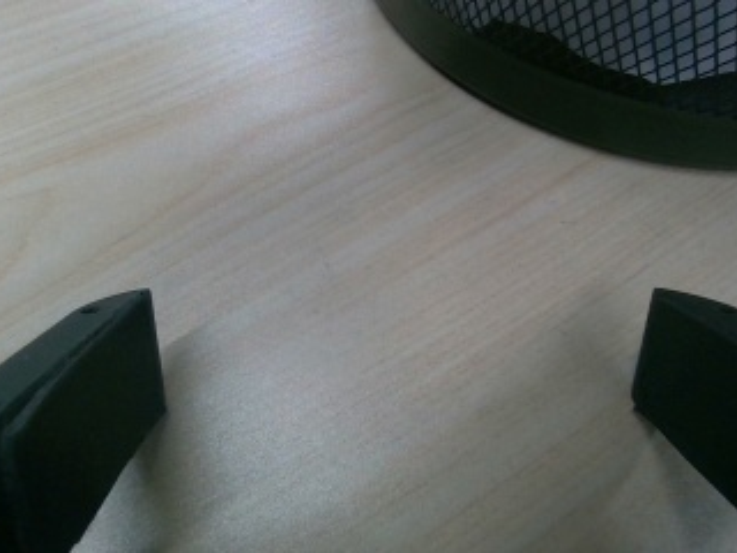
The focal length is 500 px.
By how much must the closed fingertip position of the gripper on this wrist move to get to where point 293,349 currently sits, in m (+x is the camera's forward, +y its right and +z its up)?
(0.027, -0.026, -0.013)

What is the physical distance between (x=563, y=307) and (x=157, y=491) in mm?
122

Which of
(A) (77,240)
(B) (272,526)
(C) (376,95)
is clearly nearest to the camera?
(B) (272,526)

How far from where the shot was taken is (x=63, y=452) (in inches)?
2.54

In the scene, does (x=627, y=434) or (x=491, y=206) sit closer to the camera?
(x=627, y=434)

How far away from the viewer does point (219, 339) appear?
0.464ft

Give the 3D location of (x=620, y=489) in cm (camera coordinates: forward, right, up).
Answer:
(12.8, 6.3, -5.4)

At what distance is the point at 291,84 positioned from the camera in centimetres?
18.8

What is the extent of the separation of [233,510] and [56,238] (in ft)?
0.334

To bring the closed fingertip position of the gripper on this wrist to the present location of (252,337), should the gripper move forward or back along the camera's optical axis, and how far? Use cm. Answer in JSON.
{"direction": "forward", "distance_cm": 2.8}

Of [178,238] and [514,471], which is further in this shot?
[178,238]

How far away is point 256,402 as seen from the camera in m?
0.134

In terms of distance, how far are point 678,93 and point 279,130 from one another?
13.1 cm

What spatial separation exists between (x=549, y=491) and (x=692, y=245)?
0.093 metres

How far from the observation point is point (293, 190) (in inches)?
6.53

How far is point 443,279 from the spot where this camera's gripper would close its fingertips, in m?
0.043

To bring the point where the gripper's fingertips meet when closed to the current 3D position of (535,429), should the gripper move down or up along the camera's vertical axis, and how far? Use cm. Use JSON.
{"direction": "down", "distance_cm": 3.3}

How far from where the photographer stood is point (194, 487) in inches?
4.87

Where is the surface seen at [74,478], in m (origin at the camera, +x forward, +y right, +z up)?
(0.067, -0.041, -0.028)

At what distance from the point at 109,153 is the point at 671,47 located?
0.190 metres

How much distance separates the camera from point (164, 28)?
0.200m

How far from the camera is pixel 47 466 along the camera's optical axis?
0.199 feet

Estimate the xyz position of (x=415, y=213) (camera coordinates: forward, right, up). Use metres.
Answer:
(0.164, 0.015, 0.021)

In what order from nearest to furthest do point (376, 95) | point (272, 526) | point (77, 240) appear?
point (272, 526), point (77, 240), point (376, 95)

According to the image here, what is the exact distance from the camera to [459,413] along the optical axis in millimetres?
135

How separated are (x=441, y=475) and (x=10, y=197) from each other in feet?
0.531

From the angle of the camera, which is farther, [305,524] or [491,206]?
[491,206]
